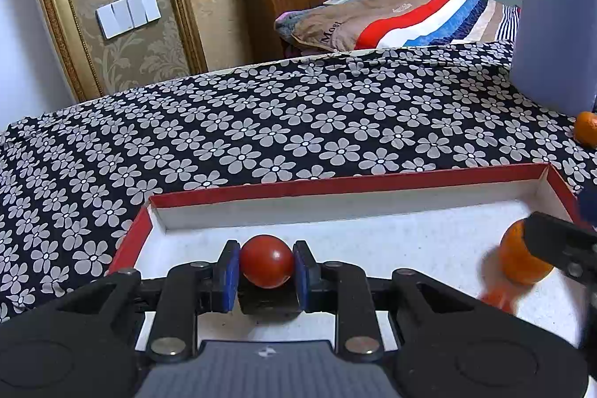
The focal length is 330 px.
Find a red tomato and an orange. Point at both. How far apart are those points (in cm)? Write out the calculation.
Red tomato: pixel (265, 257), depth ≈ 13.5 cm
Orange: pixel (520, 266), depth ≈ 15.1 cm
Difference across the image ≈ 15.7 cm
Depth difference = 15.1 - 13.5 = 1.6 cm
Straight-line distance = sqrt(difference across the image^2 + depth difference^2) = sqrt(15.7^2 + 1.6^2) = 15.8 cm
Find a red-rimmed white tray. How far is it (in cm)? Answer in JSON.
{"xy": [437, 223], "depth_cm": 21.2}
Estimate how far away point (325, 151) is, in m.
0.31
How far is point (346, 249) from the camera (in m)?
0.21
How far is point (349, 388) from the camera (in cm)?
4.7
